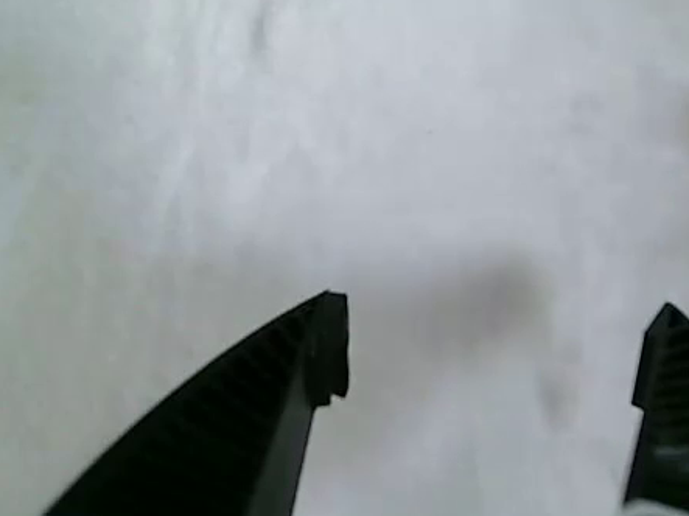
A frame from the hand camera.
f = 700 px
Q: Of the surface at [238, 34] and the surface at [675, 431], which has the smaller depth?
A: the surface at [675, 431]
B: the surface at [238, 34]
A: A: the surface at [675, 431]
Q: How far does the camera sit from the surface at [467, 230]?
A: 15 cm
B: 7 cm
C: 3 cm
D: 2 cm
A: A: 15 cm
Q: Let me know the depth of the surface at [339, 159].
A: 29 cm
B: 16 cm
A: B: 16 cm
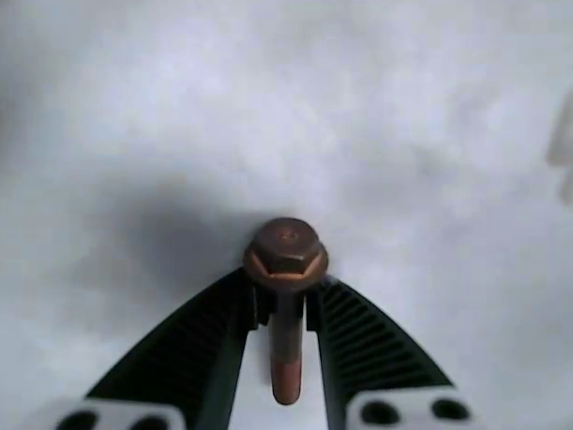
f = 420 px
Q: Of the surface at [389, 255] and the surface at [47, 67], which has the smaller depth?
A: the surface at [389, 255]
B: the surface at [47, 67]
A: B: the surface at [47, 67]
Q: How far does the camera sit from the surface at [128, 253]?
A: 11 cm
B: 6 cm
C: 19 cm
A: A: 11 cm
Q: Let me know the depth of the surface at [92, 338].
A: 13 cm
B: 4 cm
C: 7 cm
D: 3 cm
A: A: 13 cm
